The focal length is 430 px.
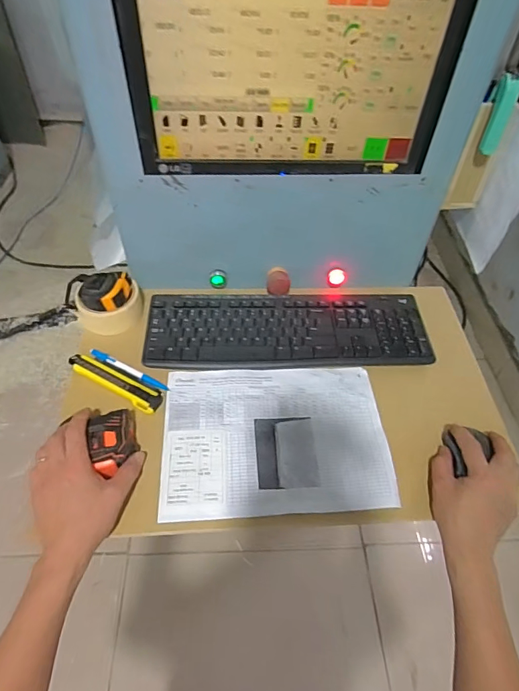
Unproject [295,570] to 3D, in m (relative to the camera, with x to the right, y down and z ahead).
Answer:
(0.120, 0.756, 1.436)

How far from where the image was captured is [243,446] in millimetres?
562

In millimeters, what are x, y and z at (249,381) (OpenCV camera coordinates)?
(-14, 52, 621)

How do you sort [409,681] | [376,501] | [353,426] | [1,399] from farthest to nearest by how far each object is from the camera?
[1,399] > [409,681] > [353,426] > [376,501]

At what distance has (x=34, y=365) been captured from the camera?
6.165 feet

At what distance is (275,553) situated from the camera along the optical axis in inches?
57.52

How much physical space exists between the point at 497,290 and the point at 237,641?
174.7 centimetres

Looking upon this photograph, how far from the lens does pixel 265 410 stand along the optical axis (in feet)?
1.955

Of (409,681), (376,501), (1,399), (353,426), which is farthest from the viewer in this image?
(1,399)

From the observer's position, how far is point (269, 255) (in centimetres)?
67.3

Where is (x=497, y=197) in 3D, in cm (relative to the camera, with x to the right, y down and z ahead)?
(34.0, -21.2, 61.3)

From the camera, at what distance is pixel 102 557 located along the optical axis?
1.392 metres

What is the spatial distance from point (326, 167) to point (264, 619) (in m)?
1.375

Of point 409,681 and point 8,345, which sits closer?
point 409,681

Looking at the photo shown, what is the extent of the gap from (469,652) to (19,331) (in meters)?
2.076

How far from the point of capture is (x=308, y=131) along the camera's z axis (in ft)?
1.792

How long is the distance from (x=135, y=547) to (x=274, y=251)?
1.214 m

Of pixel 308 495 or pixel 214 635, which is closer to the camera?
pixel 308 495

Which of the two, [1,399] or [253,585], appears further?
[1,399]

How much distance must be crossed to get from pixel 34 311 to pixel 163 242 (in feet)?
5.315

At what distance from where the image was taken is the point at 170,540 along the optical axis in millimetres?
1457

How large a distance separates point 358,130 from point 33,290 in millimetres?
1919

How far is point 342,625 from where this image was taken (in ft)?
4.405
